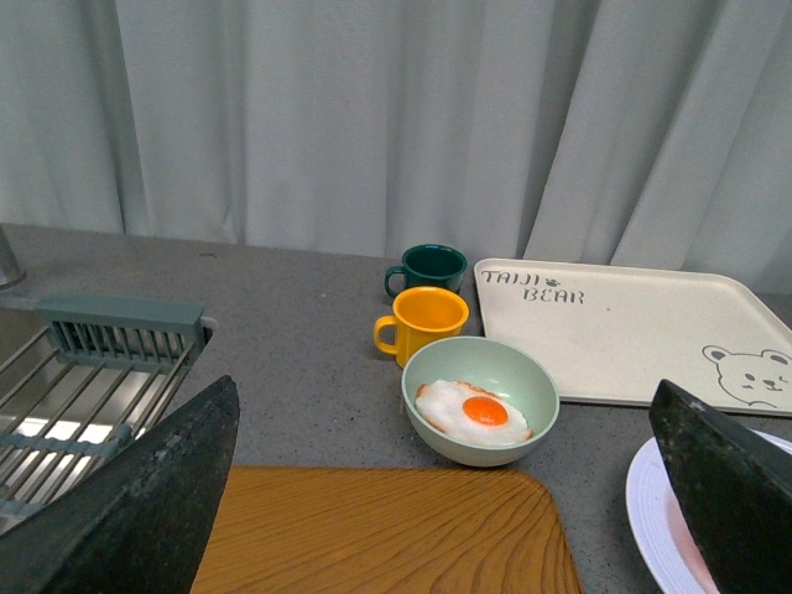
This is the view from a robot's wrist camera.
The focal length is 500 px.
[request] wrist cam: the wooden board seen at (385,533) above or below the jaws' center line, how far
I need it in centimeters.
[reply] 24.9cm down.
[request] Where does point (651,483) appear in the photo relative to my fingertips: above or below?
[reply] Below.
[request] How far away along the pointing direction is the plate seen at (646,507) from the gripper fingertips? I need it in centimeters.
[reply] 16.2cm.
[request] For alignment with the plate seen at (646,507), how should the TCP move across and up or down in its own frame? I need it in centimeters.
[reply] 17.8cm to the right, then 24.3cm down.
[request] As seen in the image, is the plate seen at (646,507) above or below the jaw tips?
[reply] Below.
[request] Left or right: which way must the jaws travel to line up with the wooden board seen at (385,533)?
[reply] Left.
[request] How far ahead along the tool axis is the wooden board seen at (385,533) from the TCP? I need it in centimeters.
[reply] 14.5cm.
